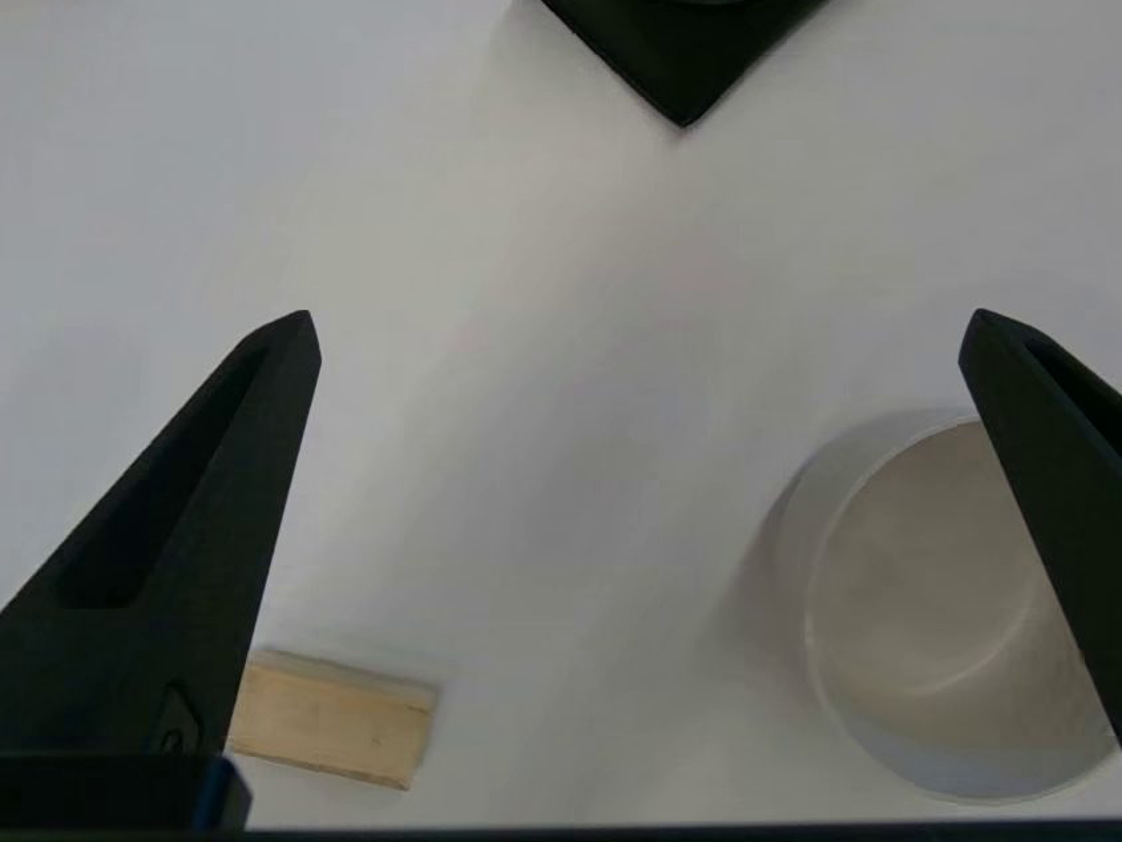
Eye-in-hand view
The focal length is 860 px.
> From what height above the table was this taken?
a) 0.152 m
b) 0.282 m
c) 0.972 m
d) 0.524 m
b
